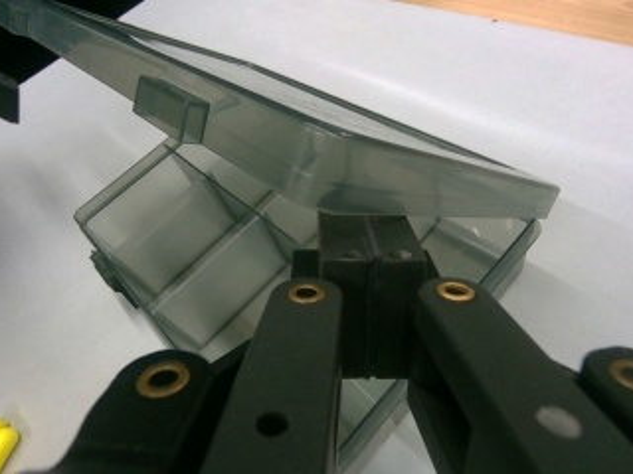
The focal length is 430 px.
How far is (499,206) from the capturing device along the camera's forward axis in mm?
135

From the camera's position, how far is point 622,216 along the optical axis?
0.19m

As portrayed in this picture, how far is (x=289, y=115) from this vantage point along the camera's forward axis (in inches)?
3.36

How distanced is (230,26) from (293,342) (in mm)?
419

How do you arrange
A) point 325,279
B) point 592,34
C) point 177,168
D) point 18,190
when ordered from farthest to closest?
point 18,190
point 592,34
point 177,168
point 325,279

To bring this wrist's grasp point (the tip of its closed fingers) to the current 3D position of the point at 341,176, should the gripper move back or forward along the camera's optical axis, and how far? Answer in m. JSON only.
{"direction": "back", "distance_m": 0.026}

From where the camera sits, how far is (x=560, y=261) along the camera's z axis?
18.9 centimetres

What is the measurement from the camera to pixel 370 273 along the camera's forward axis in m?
0.08

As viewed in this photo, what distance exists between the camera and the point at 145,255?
22.4cm

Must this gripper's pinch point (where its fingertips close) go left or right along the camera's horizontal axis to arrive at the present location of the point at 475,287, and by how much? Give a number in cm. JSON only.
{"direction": "right", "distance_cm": 1.8}

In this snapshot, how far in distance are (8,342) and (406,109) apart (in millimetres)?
279

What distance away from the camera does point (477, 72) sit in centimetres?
27.6

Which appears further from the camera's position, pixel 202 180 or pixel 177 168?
pixel 177 168

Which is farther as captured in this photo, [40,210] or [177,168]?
[40,210]

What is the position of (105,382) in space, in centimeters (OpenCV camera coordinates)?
(-10.7, 7.4, 21.9)

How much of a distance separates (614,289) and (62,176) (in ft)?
1.22

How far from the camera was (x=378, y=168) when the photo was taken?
0.09 meters

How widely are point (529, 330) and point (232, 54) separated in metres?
0.33

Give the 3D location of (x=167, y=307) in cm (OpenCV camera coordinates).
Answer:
(-6.4, 3.0, 18.5)

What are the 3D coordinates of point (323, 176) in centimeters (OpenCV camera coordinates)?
(0.1, -1.2, 8.5)

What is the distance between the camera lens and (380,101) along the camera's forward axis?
286 mm

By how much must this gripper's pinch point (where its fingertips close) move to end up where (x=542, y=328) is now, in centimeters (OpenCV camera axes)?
(8.3, 3.2, 6.3)

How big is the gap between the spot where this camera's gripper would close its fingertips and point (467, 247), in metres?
0.11

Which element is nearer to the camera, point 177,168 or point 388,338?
point 388,338

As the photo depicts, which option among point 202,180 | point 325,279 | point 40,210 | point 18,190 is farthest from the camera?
point 18,190

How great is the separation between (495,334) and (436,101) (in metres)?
0.23

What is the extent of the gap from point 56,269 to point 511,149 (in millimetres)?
287
